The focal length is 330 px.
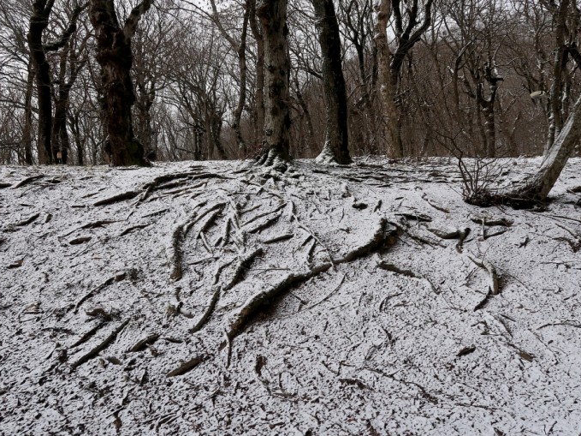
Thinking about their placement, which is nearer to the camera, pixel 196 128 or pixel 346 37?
pixel 346 37

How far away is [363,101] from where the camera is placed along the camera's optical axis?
11.7 metres

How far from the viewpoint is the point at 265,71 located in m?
4.57

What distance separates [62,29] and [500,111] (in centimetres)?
1799

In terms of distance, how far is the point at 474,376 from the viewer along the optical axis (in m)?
1.73

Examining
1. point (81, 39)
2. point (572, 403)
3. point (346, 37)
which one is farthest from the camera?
point (346, 37)

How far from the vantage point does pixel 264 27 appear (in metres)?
4.44

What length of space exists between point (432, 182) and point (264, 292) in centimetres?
304

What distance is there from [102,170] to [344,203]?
356cm

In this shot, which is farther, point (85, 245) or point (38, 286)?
point (85, 245)

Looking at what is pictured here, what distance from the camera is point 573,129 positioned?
299 cm

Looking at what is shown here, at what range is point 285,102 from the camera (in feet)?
14.9

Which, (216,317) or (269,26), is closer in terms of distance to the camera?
(216,317)

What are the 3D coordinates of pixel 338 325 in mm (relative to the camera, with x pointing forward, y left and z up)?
(2133, -314, -700)

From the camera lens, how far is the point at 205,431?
4.91 ft

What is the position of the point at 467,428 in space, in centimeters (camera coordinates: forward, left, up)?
(146, -80, -95)

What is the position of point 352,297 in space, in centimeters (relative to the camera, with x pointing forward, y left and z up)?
(235, -45, -57)

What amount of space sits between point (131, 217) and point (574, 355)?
3550 millimetres

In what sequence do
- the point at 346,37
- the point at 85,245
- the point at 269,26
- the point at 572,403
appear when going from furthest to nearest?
the point at 346,37 → the point at 269,26 → the point at 85,245 → the point at 572,403

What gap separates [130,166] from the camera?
205 inches

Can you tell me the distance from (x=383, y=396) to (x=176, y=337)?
4.02ft

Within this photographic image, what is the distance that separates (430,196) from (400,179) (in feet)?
3.06

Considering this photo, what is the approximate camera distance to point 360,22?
459 inches
